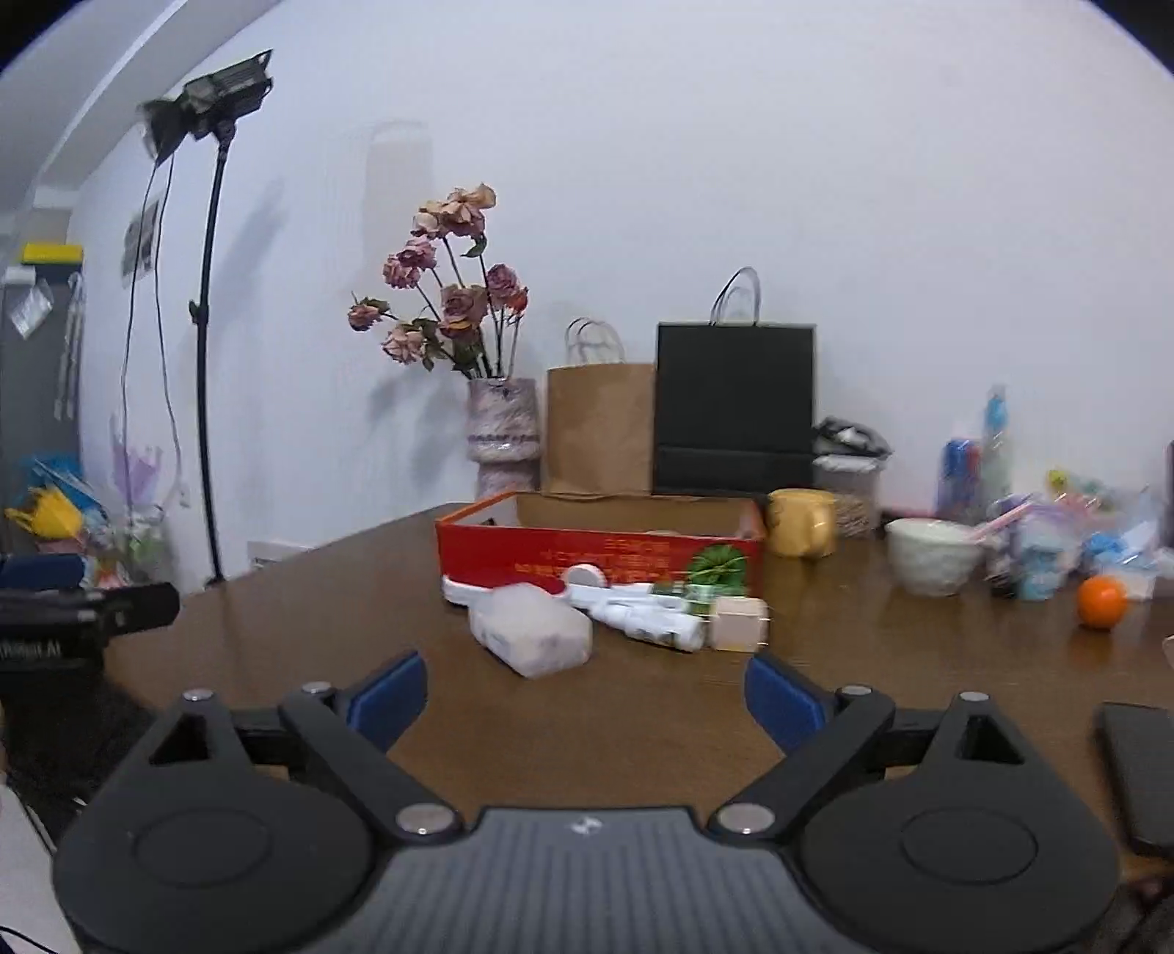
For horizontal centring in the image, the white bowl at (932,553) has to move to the left.
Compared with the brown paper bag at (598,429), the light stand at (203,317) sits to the left in the photo.
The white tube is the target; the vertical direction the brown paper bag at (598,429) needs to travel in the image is down.
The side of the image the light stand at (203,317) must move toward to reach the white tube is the right.
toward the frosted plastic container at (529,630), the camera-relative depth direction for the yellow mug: closer
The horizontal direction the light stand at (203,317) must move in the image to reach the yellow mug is right.
